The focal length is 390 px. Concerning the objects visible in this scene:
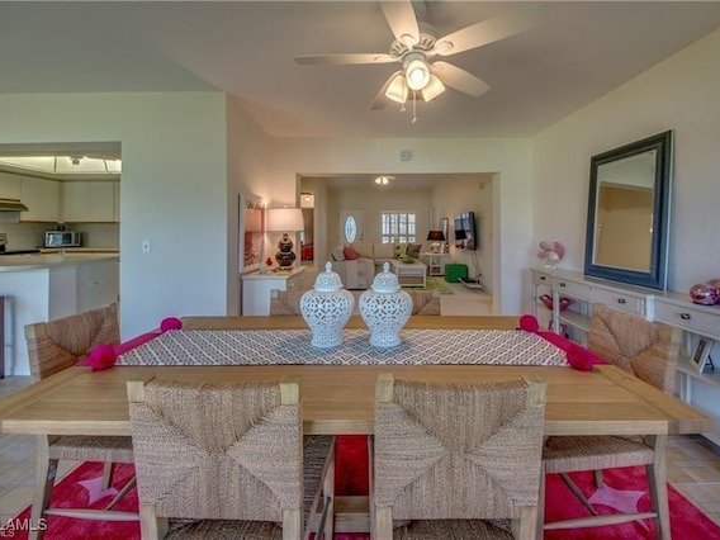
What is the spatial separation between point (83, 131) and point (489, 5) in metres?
3.51

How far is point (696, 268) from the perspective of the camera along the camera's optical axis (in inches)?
99.1

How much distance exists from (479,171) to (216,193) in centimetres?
334

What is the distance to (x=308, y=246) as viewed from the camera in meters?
9.27

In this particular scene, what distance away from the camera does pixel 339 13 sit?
2193mm

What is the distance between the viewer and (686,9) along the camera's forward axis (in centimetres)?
214

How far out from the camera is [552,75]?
3.05 meters

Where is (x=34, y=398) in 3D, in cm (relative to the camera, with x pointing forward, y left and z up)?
(114, 94, -37)

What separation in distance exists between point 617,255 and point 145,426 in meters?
3.48

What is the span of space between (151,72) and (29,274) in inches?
79.0

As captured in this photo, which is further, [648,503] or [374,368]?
[648,503]

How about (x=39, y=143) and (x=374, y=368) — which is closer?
(x=374, y=368)

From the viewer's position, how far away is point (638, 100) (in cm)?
305

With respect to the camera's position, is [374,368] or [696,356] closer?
[374,368]

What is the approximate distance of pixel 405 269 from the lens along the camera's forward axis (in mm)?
8190

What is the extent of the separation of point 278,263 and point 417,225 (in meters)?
8.20

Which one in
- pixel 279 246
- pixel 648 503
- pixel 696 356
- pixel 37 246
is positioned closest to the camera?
pixel 648 503

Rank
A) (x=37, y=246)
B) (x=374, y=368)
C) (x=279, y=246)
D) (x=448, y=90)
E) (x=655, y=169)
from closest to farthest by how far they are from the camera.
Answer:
1. (x=374, y=368)
2. (x=655, y=169)
3. (x=448, y=90)
4. (x=279, y=246)
5. (x=37, y=246)

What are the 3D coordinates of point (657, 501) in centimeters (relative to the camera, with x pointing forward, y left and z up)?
(132, -103, -80)

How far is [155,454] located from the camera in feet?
3.00

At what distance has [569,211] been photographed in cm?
411

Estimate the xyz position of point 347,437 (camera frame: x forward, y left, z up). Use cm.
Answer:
(233, 7, -101)

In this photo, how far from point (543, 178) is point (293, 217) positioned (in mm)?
3046
